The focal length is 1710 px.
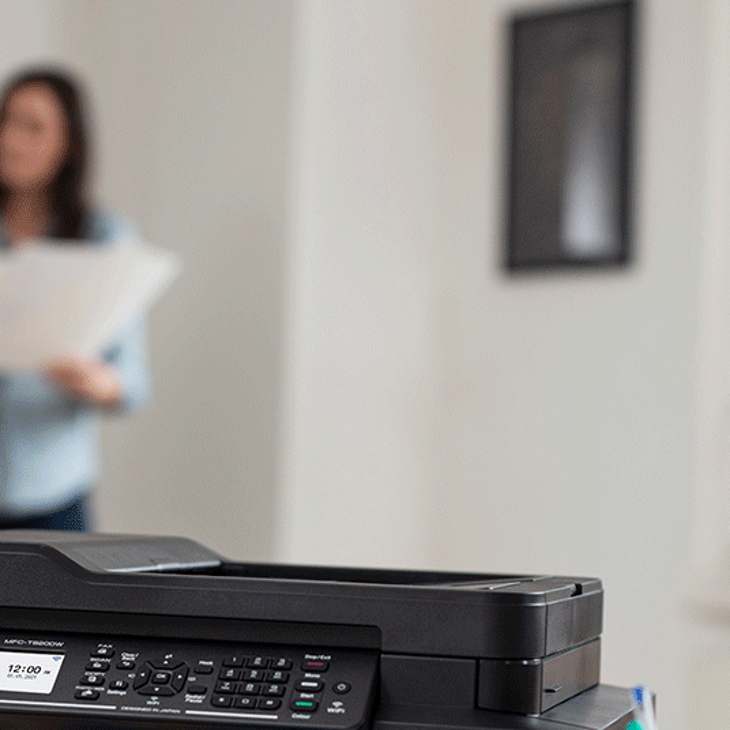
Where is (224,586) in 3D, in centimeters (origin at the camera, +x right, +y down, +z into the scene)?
(-9, 14, 111)

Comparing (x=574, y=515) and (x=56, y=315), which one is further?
(x=574, y=515)

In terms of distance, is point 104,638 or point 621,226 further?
point 621,226

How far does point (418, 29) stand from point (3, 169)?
119 centimetres

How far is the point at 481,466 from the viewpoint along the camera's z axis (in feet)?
12.8

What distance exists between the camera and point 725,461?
3.56m

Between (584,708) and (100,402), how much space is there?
6.54 feet

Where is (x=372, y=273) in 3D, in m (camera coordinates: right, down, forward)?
(0.02, -0.20, 3.84)

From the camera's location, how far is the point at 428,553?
13.0ft

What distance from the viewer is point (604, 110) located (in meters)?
3.73

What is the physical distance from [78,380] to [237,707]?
198 centimetres

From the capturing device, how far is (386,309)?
387cm

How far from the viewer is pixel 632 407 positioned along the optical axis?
364 cm

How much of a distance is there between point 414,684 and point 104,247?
2.03m

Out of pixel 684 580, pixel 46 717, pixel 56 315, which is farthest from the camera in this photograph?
pixel 684 580

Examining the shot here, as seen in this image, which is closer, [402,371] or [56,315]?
[56,315]

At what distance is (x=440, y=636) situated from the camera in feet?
3.57

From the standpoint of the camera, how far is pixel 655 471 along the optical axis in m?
3.59

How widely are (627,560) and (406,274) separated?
2.69 ft

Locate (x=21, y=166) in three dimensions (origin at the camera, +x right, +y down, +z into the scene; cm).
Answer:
(-63, -36, 312)

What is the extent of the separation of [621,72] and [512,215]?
398mm

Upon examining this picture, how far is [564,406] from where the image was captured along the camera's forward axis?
12.3 ft

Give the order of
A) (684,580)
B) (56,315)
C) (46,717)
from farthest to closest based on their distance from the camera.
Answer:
(684,580)
(56,315)
(46,717)
